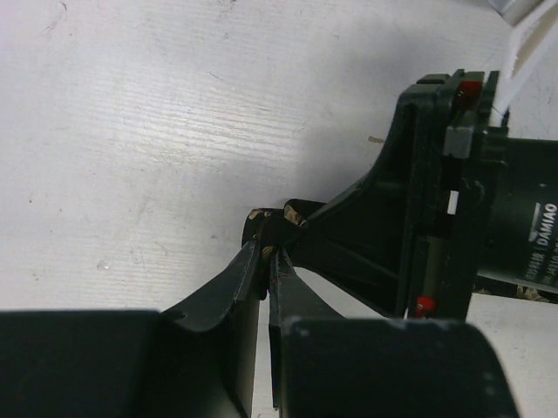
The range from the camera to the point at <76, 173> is 20.6 cm.
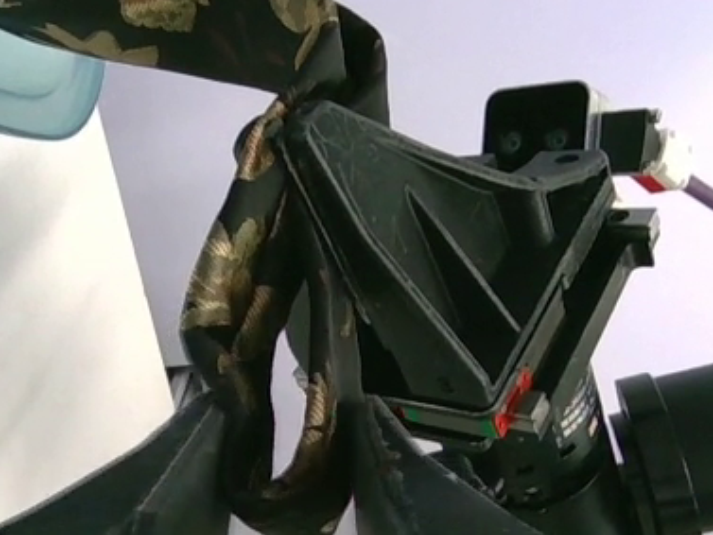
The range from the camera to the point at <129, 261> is 53.8 cm.
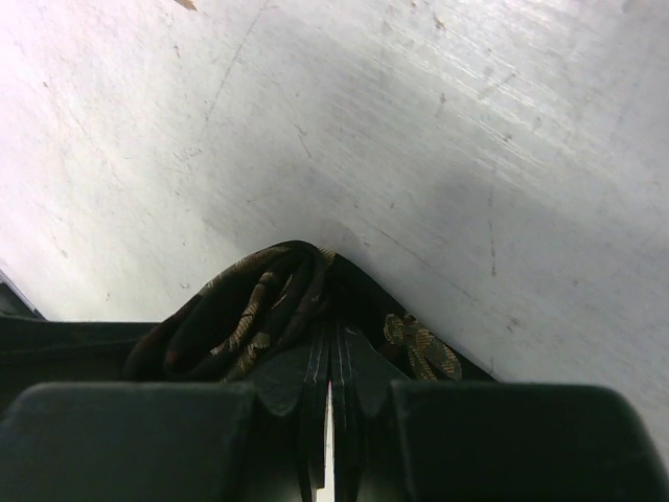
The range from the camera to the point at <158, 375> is 12.4 cm.
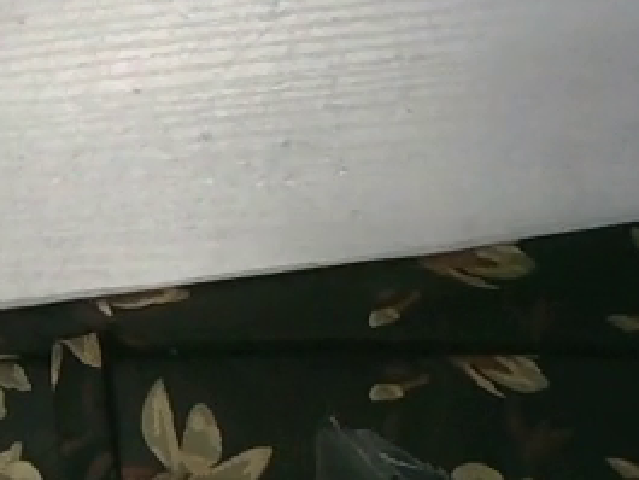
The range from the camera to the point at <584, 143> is 21.5 cm.
